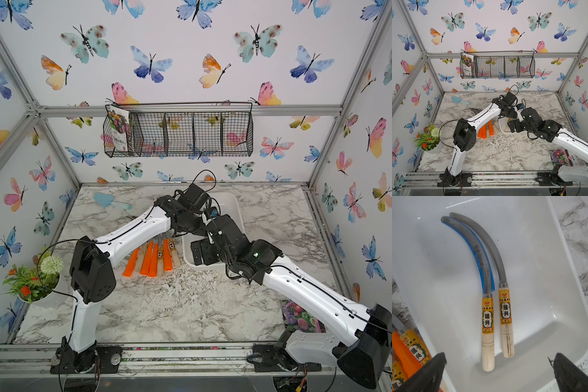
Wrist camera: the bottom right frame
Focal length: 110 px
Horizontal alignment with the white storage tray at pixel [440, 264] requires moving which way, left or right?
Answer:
left
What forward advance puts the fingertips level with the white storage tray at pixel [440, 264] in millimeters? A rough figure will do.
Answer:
146 millimetres
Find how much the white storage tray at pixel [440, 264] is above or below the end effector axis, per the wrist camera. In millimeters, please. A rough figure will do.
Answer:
up 45 millimetres
